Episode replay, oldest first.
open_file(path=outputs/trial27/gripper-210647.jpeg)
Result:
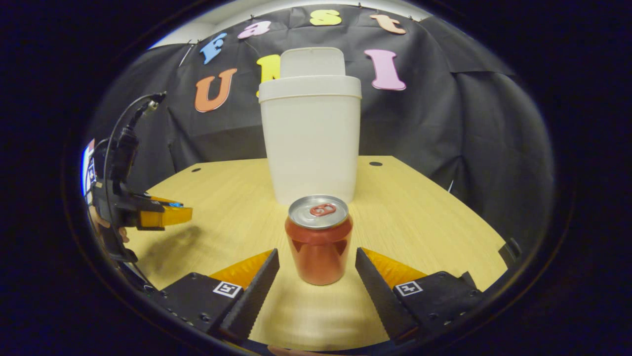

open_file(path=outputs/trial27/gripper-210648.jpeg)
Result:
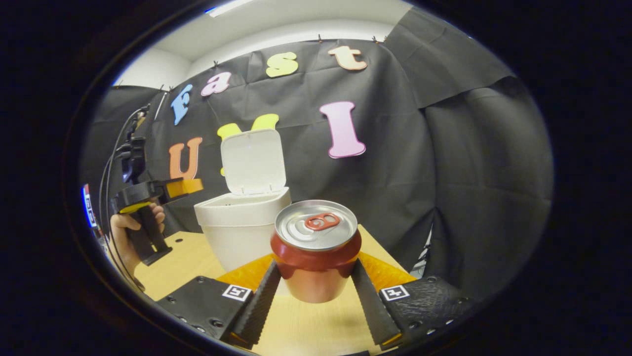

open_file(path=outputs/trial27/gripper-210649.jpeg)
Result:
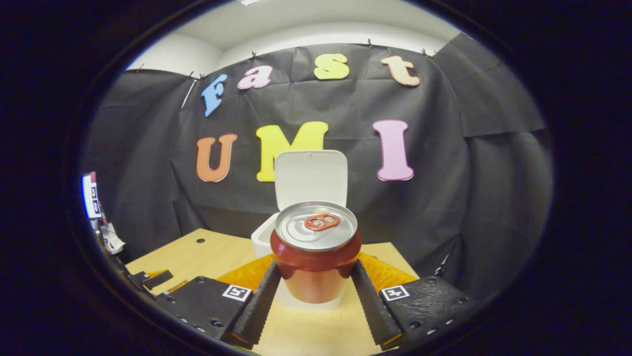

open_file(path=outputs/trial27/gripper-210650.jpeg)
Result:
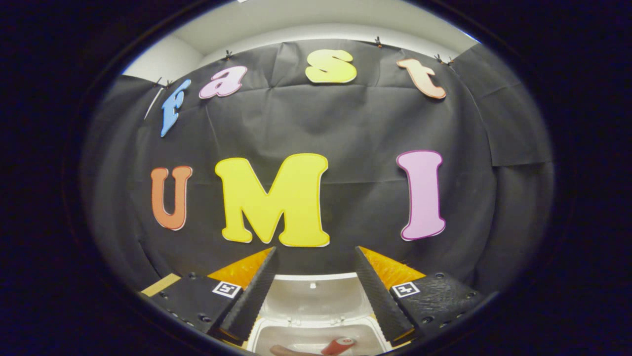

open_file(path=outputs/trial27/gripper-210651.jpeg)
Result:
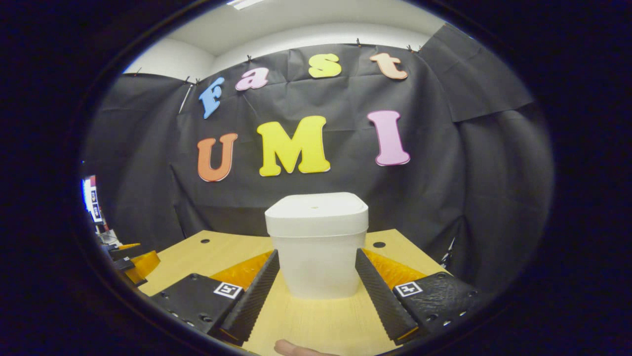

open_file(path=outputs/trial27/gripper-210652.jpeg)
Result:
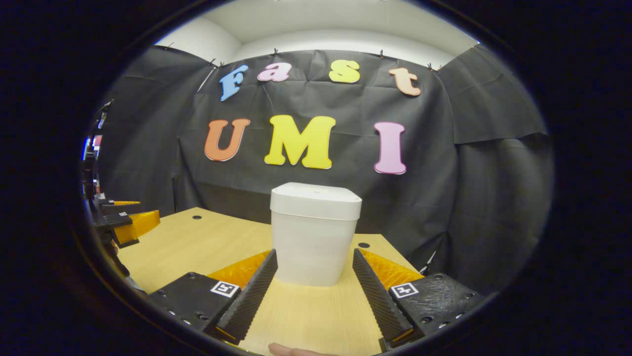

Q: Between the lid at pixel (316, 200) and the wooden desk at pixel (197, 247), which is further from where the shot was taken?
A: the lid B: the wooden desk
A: B
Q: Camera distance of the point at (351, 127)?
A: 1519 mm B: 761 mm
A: B
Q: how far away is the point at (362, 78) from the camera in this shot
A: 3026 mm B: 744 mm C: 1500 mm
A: B
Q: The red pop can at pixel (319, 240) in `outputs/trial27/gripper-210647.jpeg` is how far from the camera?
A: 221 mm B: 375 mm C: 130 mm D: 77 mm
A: C
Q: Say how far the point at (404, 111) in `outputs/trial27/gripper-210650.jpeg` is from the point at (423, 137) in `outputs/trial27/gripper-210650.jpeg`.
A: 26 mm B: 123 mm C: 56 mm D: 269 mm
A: B
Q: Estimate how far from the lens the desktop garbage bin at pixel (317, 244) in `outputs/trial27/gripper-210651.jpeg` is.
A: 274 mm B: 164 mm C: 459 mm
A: A
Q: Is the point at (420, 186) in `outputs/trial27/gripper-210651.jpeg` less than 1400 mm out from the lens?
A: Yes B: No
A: A
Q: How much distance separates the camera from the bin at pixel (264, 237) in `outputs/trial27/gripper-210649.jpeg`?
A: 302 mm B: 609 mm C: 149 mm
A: A
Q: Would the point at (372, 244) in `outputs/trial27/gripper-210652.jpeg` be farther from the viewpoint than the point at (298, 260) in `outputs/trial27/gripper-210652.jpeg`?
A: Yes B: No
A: A
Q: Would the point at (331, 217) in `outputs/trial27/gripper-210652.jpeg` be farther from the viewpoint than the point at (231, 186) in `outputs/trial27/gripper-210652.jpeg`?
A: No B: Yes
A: A
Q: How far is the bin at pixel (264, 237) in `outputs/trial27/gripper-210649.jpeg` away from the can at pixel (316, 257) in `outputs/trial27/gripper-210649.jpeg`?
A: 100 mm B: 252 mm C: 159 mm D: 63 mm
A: B
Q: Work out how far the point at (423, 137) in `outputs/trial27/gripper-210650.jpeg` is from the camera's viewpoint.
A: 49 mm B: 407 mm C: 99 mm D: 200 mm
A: B
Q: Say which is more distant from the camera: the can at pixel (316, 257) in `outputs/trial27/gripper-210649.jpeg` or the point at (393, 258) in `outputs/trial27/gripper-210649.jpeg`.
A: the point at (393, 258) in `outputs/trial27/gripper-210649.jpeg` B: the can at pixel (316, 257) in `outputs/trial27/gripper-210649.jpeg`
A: A
